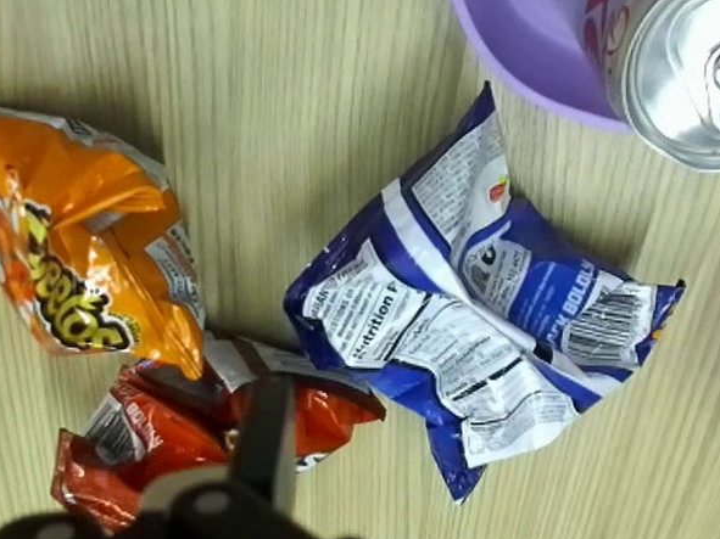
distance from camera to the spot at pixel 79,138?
306 millimetres
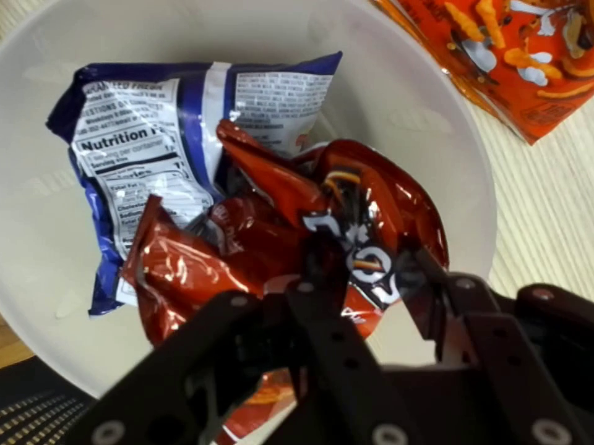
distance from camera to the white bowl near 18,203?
189 millimetres
